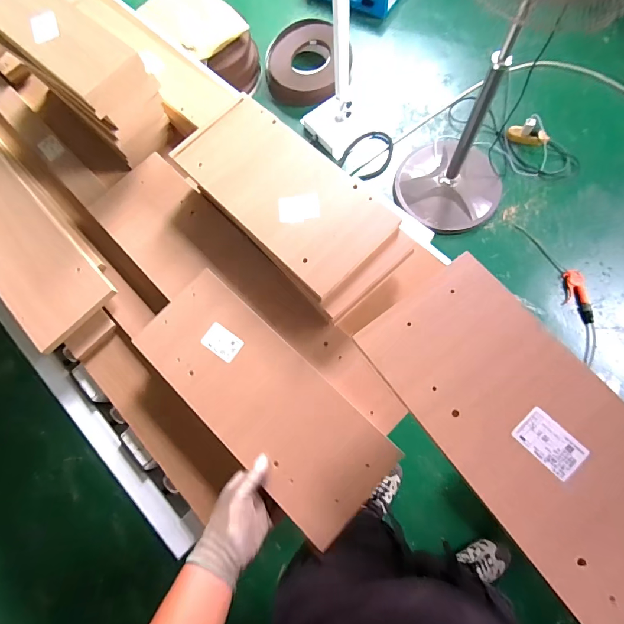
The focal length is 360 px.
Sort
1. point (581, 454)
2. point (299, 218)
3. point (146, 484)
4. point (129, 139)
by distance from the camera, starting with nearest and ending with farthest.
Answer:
1. point (581, 454)
2. point (299, 218)
3. point (146, 484)
4. point (129, 139)

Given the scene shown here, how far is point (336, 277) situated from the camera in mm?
543

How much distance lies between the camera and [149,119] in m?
0.720

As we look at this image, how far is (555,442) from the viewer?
1.175 feet

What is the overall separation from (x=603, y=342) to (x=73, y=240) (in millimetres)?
1657

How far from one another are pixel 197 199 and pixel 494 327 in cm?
55.4

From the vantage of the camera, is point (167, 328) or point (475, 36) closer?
point (167, 328)

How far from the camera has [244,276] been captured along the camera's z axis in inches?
24.40

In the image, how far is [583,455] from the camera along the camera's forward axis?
1.148ft

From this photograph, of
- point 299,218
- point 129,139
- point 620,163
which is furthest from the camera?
point 620,163

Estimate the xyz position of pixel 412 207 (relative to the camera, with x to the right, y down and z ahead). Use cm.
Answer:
(40.6, -42.5, 147.2)

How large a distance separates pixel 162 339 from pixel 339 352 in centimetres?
28.9

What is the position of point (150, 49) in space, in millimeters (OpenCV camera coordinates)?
(-342, -558, 771)

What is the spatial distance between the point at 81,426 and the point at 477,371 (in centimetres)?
67.3

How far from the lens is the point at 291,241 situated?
1.823 feet

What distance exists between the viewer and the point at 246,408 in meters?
0.549

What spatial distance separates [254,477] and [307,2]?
2410mm

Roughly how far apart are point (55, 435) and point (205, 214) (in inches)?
47.21

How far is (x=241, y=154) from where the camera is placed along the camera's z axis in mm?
618

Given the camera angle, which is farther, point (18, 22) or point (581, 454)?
point (18, 22)

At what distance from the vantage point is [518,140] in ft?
5.016

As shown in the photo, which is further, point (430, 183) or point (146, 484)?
point (430, 183)

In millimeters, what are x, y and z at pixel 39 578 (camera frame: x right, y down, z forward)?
(-963, 942, 1285)
